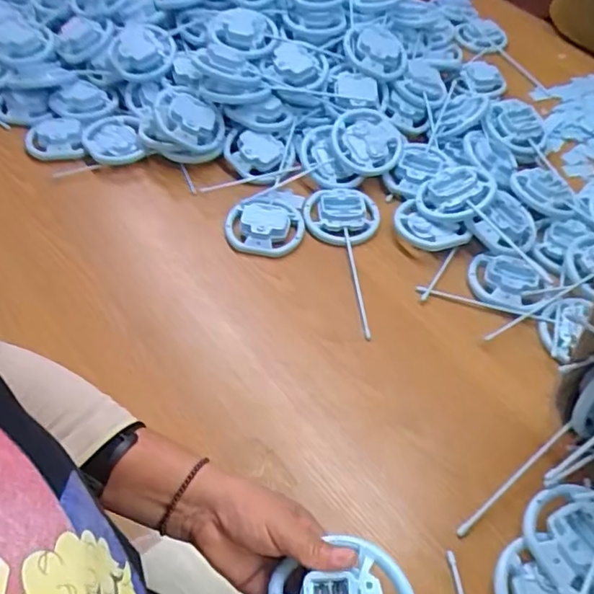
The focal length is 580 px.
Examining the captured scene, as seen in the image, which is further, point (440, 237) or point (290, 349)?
point (440, 237)

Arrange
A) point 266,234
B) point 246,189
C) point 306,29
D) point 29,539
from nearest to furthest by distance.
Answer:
point 29,539, point 266,234, point 246,189, point 306,29

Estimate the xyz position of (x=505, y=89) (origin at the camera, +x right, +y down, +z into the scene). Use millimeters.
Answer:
(416, -413, 1145)

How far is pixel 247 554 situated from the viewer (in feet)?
1.34

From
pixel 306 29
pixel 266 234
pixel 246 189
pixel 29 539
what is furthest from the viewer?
pixel 306 29

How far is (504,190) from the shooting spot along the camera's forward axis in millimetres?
865

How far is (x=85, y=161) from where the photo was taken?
87.1 cm

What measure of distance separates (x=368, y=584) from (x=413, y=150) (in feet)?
2.31

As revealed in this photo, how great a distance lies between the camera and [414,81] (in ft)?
3.27

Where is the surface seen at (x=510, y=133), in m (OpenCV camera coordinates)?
(0.352, -0.269, 0.946)

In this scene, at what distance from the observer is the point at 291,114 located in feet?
3.04

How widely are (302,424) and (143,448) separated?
0.23 m

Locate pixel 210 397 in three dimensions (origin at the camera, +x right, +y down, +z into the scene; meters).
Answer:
(-0.097, 0.112, 0.641)

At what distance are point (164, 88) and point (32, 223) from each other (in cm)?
30.1

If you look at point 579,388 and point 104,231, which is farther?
point 104,231

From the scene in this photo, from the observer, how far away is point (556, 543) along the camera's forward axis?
50.8 cm

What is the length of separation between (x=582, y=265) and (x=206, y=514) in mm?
605

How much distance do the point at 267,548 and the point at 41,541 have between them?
8.37 inches

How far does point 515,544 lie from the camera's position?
527 millimetres

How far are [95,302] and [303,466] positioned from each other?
33.6 centimetres

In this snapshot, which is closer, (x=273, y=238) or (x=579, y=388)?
(x=579, y=388)

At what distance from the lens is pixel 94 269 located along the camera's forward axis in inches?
29.53

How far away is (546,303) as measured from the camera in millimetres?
733
